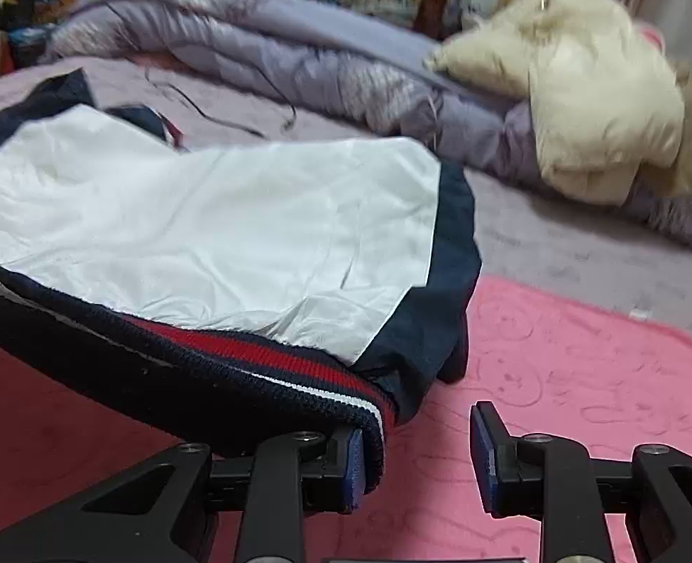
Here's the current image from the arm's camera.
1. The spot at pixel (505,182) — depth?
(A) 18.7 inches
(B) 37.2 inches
(B) 37.2 inches
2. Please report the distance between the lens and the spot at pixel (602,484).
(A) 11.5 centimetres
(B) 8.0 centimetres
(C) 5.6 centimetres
(B) 8.0 centimetres
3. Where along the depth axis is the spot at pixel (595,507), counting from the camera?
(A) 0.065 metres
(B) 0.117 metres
(A) 0.065 metres
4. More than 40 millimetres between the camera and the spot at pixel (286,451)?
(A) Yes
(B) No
(A) Yes
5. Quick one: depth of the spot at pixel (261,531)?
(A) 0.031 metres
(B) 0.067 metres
(B) 0.067 metres
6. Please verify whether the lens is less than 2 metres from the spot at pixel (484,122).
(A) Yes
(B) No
(A) Yes
